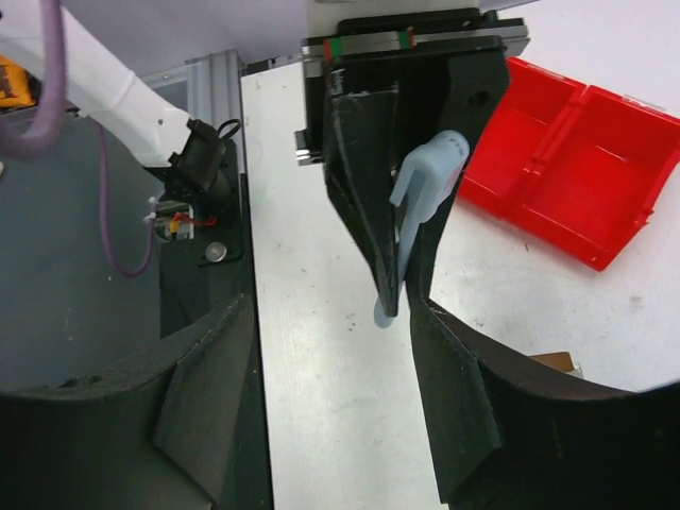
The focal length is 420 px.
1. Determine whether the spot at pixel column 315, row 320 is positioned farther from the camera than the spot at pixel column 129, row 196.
no
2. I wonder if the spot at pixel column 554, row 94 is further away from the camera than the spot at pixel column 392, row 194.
yes
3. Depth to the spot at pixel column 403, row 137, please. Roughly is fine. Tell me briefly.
17 cm or so.
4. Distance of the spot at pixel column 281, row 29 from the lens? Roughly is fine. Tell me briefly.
Somewhere near 70 cm.
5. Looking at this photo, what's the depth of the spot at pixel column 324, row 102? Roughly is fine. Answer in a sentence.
It's 17 cm away.
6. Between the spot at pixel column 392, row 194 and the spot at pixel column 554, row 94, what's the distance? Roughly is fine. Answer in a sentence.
It's about 46 cm.
